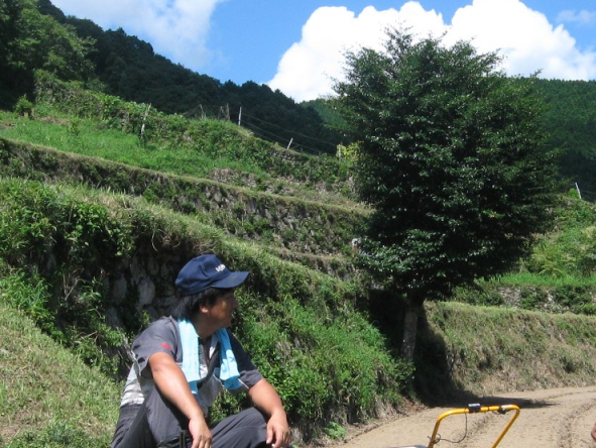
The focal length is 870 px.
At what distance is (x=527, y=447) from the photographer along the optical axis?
12273 mm

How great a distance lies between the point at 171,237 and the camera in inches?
438

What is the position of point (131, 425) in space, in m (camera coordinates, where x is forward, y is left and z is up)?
(5.01, 0.95, -1.16)

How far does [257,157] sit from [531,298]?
11.0 meters

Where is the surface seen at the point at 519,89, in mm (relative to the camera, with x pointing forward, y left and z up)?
(18236, -4638, 2796)

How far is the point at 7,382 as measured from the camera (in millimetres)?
6177

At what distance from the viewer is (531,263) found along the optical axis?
3604cm

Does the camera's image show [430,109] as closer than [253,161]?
Yes

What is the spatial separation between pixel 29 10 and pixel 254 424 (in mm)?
34249

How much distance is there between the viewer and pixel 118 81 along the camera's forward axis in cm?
4758

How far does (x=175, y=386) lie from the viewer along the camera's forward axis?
4674 mm

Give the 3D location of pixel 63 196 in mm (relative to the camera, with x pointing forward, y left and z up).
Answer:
(9604, 2497, 281)

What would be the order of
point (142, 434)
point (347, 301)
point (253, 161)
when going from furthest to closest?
point (253, 161)
point (347, 301)
point (142, 434)

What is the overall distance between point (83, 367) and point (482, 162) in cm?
1189

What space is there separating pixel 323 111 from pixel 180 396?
58.0 metres

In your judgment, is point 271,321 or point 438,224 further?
point 438,224

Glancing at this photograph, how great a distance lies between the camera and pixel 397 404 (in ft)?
54.3

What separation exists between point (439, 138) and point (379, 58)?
219cm

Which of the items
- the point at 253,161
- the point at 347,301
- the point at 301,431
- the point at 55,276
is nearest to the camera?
the point at 55,276

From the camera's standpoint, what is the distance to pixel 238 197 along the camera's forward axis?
2228 centimetres

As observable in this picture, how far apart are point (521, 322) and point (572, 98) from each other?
6069 cm

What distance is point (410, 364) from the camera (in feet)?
58.0
